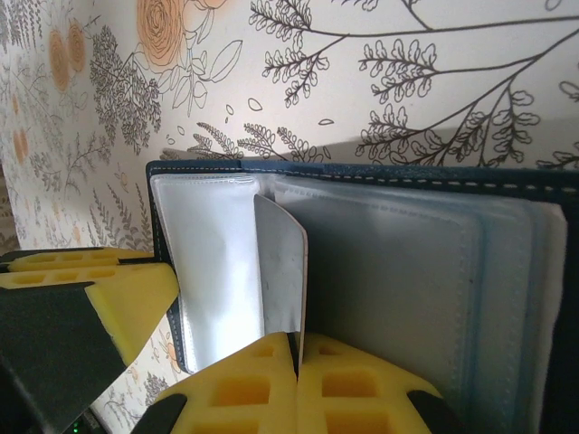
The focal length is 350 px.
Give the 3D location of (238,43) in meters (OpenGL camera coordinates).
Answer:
(-0.017, 0.055, -0.112)

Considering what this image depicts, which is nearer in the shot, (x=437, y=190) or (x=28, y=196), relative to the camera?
(x=437, y=190)

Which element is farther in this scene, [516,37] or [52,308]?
[52,308]

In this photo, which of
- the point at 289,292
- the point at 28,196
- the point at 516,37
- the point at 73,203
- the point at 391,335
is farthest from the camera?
the point at 28,196

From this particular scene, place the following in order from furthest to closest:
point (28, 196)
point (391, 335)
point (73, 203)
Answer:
point (28, 196) → point (73, 203) → point (391, 335)

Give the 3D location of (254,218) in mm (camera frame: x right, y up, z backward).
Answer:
(-13, -1, -120)

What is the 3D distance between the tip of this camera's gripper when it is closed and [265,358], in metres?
0.019

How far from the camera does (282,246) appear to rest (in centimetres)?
10.5

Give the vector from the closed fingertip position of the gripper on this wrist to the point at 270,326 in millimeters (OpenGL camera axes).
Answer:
(-9, -2, -27)

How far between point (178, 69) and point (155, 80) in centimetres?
2.1

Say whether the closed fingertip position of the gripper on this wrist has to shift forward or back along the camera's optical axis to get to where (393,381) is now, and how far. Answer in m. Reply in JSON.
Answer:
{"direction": "back", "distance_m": 0.027}

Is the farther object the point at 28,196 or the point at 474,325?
the point at 28,196

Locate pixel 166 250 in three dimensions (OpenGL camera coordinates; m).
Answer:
(-0.056, -0.015, -0.156)

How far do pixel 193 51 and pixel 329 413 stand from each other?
126 millimetres

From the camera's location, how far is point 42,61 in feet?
0.875

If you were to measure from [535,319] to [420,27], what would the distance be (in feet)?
0.200

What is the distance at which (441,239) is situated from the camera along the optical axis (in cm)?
7.2

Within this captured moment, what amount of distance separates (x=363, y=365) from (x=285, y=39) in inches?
3.39

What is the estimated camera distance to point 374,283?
0.086 m

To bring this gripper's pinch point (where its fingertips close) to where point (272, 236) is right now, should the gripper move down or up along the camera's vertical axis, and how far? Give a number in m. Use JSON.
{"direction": "up", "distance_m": 0.029}

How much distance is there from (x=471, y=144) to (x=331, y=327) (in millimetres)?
58

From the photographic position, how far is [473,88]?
0.068 meters

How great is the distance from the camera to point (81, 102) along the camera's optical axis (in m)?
0.223

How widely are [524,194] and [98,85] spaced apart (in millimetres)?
216

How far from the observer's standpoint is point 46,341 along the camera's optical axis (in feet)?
0.382

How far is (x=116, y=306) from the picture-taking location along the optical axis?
128 mm

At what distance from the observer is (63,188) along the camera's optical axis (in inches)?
11.44
